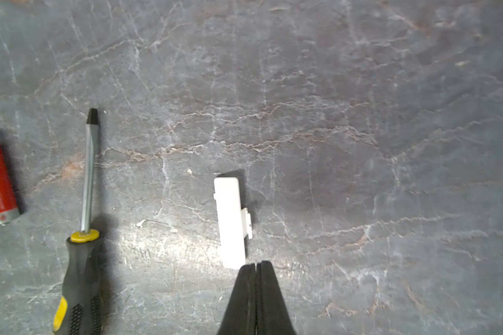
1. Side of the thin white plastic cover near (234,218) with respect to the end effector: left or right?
Left, no doubt.
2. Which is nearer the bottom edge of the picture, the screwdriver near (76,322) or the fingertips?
The screwdriver near (76,322) is closer to the bottom edge than the fingertips.
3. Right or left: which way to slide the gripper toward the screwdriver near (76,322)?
The screwdriver near (76,322)? left.
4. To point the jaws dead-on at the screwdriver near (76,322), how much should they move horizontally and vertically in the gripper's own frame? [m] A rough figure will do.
It's 0.11 metres to the left and 0.05 metres down in the gripper's frame.
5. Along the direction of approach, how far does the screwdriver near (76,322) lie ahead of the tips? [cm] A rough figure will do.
Close to 1 centimetre.
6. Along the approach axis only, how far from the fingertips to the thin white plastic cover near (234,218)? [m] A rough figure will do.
Estimated 0.04 metres.
